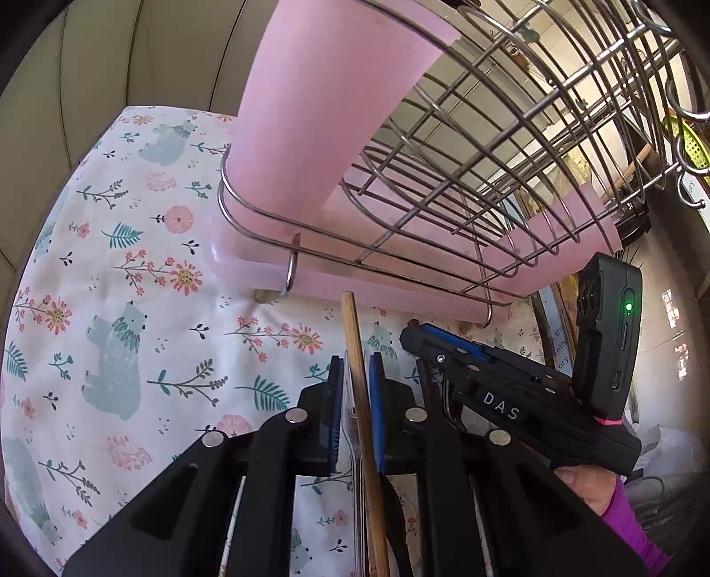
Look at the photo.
What's the length of the vector from the point at (342,474) to the point at (345,150)?
A: 16.8 centimeters
B: 8.0 centimeters
Answer:
A
the depth at the point at (489,454)?
A: 6.1 centimeters
B: 3.4 centimeters
Answer:
A
which one is more distant the point at (342,474) or the point at (520,380)
A: the point at (342,474)
B: the point at (520,380)
Answer:
A
Estimate how far from the lens the point at (242,452) is.
A: 23.0 centimeters
B: 42.3 centimeters
C: 6.8 centimeters
D: 12.6 centimeters
Answer:
C
Need depth of the point at (296,151) from the camera.
A: 1.9 centimeters
B: 8.9 centimeters
C: 5.3 centimeters
D: 3.1 centimeters
Answer:
B
From the camera, how far is the point at (246,173)?
A: 10.2 centimeters
B: 6.9 centimeters
C: 15.1 centimeters
Answer:
A
Roughly how far is the point at (242,452) from the point at (296,151) in the actual scene?
A: 10.3 centimeters
B: 17.9 centimeters
Answer:
A
